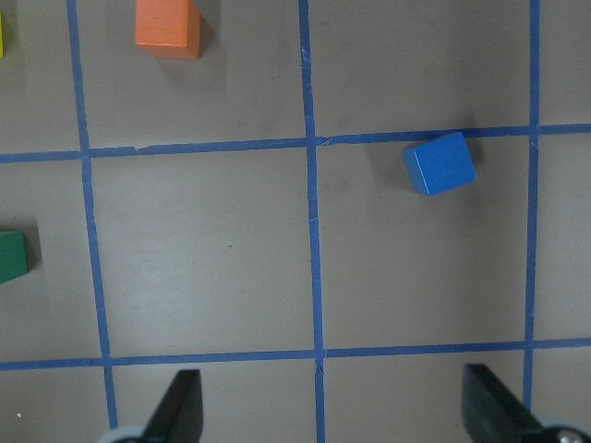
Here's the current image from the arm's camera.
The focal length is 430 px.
1. Which side of the photo, bottom or top, should a crop start from so that the blue block at x=440, y=166 disappears before the green block at x=13, y=256?
a) bottom b) top
b
2. A horizontal line sweeps down the photo from the top edge. Which of the green block at x=13, y=256 or the blue block at x=440, y=166 does it touch first?
a) the green block b) the blue block
b
3. In a photo editor, should I drag the blue block at x=440, y=166 left or right to bring it horizontally closer to the green block at x=13, y=256?
a) right b) left
b
4. After turning the printed photo 360 degrees, which side of the blue block at x=440, y=166 is the green block at x=13, y=256 on, right or left?
a) left b) right
a
